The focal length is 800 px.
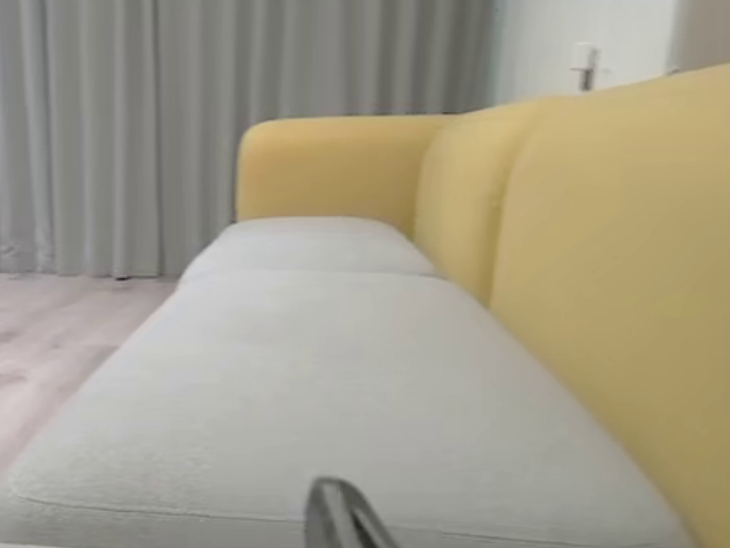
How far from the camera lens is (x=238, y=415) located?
2.321 ft

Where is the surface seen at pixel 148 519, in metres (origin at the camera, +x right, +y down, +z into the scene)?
(-0.155, 0.180, 0.568)

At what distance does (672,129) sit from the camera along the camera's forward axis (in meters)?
0.946

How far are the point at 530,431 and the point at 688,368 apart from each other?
5.20 inches

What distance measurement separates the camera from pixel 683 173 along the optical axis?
2.841ft

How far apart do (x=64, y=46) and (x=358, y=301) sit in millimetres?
2859

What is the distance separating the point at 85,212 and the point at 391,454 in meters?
3.308

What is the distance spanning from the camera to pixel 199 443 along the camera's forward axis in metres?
0.653

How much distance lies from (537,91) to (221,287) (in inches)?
68.24

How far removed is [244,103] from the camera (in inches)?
143.78

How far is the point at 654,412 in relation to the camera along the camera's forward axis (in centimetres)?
80.2

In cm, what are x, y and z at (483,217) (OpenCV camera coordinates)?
(21.6, -10.1, 172.9)

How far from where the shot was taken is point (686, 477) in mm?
715

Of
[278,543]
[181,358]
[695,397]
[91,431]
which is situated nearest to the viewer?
[278,543]

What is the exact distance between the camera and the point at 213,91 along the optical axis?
3.640m

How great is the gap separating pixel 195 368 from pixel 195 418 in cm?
16.0

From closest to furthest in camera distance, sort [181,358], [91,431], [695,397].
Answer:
1. [91,431]
2. [695,397]
3. [181,358]

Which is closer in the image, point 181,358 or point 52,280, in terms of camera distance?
point 181,358

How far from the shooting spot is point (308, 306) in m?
1.190

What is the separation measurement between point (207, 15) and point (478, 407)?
3.148 metres

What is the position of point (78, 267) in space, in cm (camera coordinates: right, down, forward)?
(-132.5, -6.4, 370.0)

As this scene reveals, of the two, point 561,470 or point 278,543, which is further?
point 561,470
